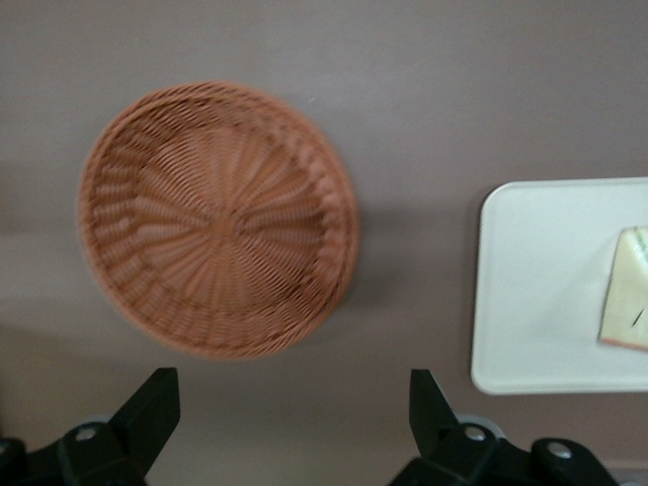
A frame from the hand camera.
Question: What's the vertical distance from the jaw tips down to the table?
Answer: 30.2cm.

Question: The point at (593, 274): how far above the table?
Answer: 0.0cm.

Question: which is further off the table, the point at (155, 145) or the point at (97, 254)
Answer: The point at (97, 254).

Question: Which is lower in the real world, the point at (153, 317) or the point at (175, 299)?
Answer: The point at (175, 299).

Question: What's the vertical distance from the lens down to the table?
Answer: 44.5cm.

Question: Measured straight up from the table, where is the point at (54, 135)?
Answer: 0.0cm.

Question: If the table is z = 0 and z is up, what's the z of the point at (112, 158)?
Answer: 4.1cm.

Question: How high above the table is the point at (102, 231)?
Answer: 3.9cm.

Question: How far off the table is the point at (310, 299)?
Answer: 3.5cm.

